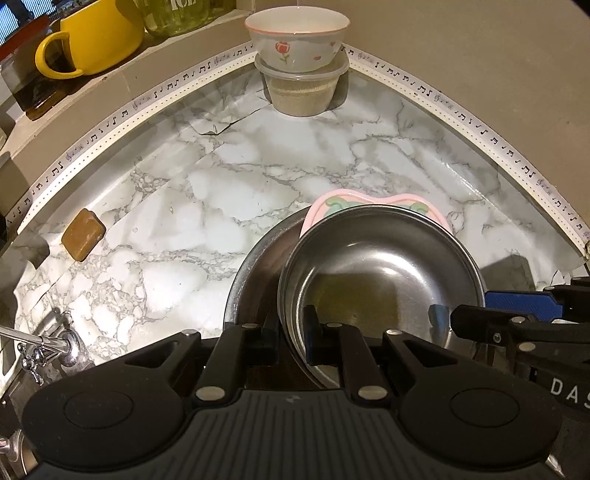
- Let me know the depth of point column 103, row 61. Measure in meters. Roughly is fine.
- ~0.19 meters
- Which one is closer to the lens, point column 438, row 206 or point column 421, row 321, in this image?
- Point column 421, row 321
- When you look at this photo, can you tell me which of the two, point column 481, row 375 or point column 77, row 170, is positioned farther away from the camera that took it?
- Point column 77, row 170
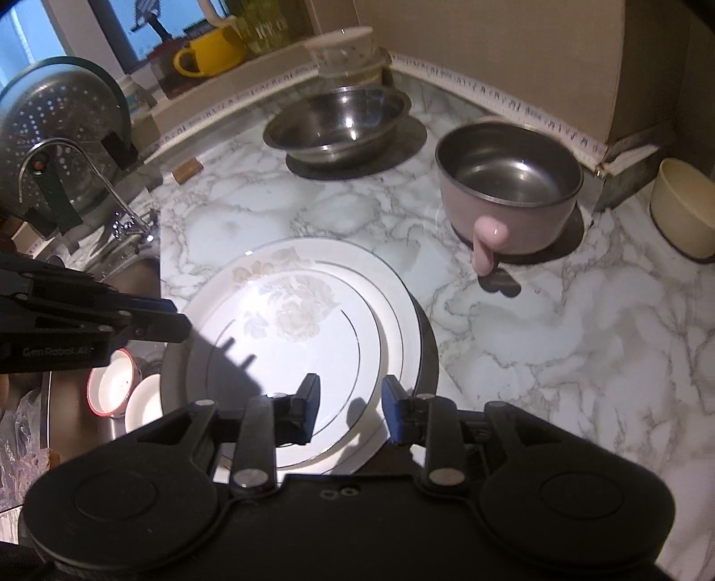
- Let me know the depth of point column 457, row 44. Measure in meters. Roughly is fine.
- ~0.31 meters
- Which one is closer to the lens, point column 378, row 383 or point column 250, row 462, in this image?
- Point column 250, row 462
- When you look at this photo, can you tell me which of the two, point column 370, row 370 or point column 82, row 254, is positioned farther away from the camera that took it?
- Point column 82, row 254
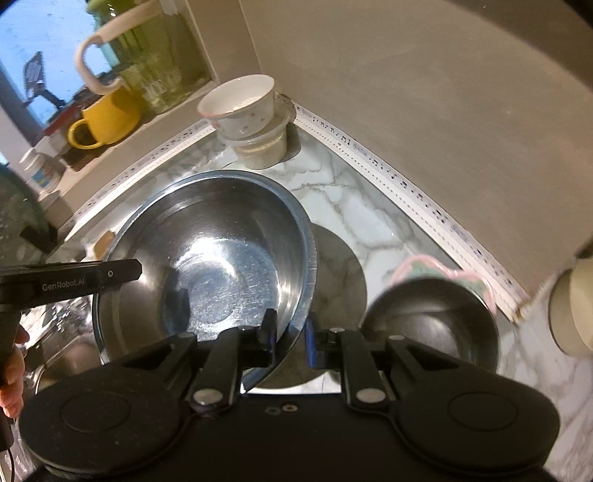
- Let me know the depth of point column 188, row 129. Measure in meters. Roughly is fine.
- ~0.42 meters
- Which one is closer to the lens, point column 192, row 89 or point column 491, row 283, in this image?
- Point column 491, row 283
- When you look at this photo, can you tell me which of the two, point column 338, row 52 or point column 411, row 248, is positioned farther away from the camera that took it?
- Point column 411, row 248
